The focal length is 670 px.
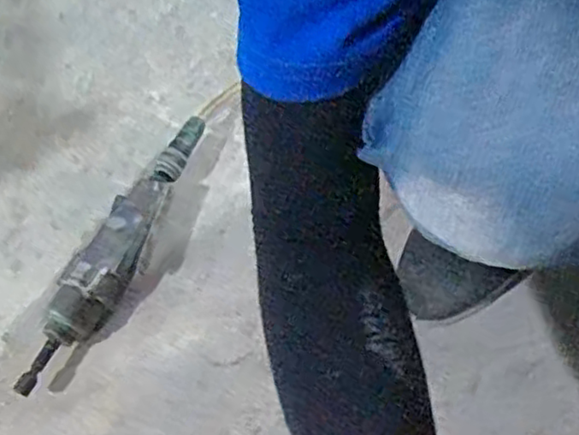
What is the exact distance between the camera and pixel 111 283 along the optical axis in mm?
609

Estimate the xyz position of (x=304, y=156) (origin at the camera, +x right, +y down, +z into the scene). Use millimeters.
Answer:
(7, -30, 333)

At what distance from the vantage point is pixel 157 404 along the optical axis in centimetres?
57.9

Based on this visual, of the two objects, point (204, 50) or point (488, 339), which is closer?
point (488, 339)

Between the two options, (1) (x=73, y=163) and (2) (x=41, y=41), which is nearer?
(1) (x=73, y=163)

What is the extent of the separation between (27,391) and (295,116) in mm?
388

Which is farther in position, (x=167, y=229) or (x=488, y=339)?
(x=167, y=229)

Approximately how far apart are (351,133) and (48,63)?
61.9 cm

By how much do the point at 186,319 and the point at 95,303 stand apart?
0.082m

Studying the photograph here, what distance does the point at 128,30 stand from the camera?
2.809 feet

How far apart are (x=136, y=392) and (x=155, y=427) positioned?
34 mm

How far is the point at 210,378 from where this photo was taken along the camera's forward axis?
0.597 metres

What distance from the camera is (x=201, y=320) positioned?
62.7 cm

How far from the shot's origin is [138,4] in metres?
0.880

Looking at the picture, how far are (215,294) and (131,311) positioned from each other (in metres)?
0.080

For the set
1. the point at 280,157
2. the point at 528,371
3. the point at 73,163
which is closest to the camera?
the point at 280,157

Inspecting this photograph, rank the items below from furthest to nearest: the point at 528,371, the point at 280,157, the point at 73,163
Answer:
the point at 73,163 → the point at 528,371 → the point at 280,157

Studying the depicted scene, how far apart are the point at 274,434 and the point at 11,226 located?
361 mm

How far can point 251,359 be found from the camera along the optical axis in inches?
23.95

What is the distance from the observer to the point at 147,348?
602mm

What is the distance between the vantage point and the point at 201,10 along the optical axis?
0.870 m

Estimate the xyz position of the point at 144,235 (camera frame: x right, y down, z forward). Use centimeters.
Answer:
(-13.6, 1.7, 63.6)

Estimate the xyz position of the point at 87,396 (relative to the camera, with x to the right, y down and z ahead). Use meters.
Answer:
(-0.176, 0.156, 0.591)
